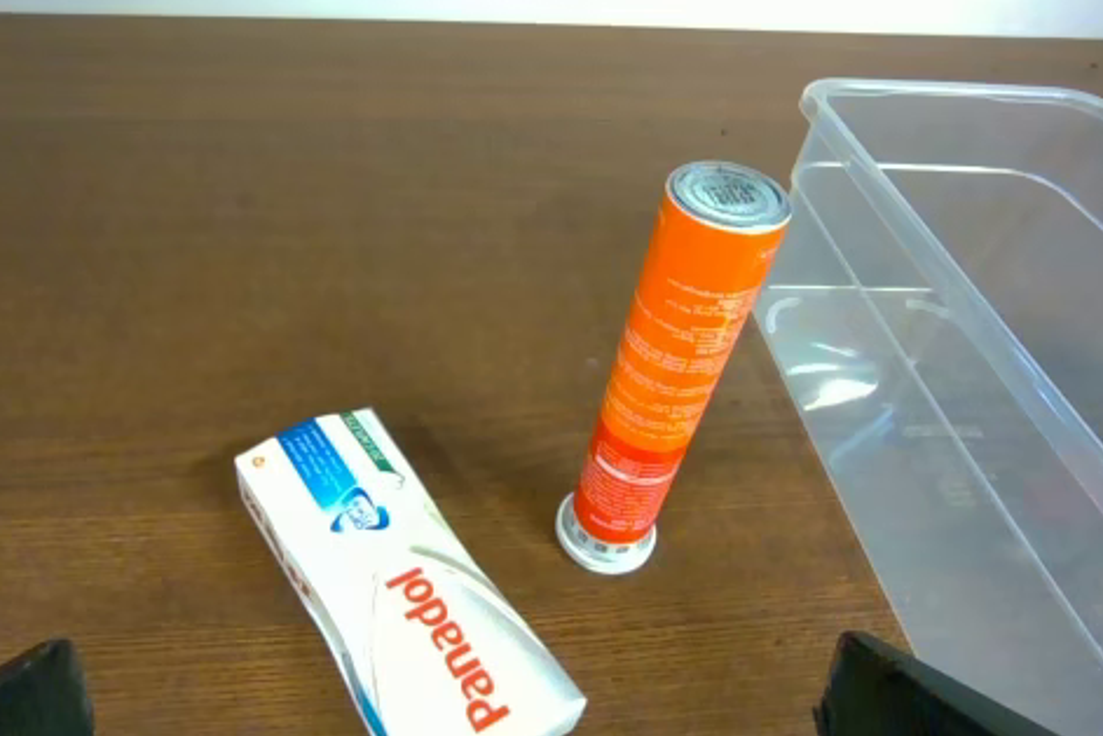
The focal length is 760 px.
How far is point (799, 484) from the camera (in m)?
0.291
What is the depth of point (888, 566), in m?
0.265
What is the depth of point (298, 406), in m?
0.299
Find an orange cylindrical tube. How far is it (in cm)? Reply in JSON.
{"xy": [724, 207], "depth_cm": 16.1}
